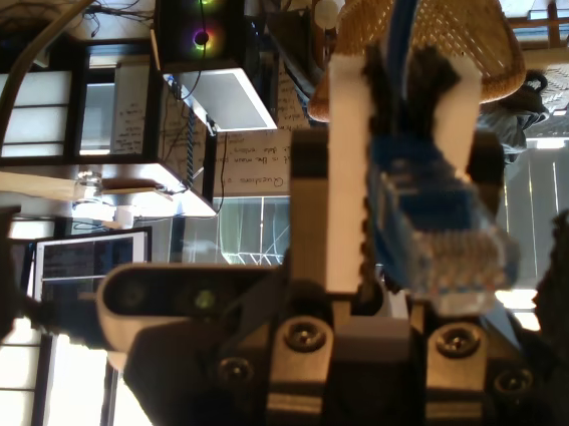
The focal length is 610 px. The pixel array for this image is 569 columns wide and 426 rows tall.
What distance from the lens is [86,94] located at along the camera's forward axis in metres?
2.692

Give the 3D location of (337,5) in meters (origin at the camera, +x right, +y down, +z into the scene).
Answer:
(0.169, -0.660, 1.954)

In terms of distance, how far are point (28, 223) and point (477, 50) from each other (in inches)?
71.93

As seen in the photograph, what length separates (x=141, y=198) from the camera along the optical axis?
200.4 centimetres

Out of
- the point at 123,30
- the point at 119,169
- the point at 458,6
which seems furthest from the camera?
the point at 123,30

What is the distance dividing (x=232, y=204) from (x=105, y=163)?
0.854 meters

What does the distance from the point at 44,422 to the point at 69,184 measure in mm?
1219

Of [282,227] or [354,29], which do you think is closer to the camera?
[354,29]

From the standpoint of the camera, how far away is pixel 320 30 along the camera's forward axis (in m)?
1.962

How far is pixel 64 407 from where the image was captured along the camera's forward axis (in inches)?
101.76

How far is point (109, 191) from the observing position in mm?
1932

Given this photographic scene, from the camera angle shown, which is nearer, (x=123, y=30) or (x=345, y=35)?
(x=345, y=35)

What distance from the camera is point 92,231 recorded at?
2422mm

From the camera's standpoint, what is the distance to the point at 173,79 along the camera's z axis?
1.715m

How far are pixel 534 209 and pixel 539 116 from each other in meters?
0.801

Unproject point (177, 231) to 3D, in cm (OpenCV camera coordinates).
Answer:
(-44.5, 7.5, 253.8)

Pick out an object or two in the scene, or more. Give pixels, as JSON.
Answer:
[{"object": "translucent blue plug", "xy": [440, 233]}]

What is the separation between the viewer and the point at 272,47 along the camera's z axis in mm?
2162
